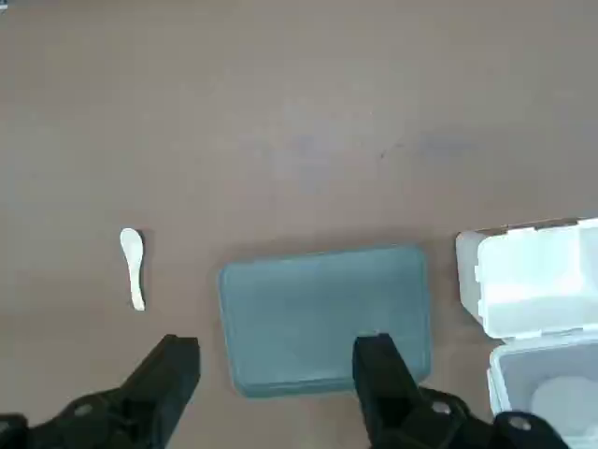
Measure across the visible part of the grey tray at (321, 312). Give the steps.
True size ≈ 35.7 cm
Edges: (223, 333), (430, 311)
Size in the image = √((430 − 223)² + (333 − 311)²) = 208 px
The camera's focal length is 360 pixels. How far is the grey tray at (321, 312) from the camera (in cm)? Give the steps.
Depth = focal length × true size / size in the image = 360 × 35.7 / 208 = 61.8 cm
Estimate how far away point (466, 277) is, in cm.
56.2
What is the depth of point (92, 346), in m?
0.65
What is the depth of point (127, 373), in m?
0.66
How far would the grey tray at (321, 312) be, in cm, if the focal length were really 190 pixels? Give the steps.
Depth = focal length × true size / size in the image = 190 × 35.7 / 208 = 32.6 cm
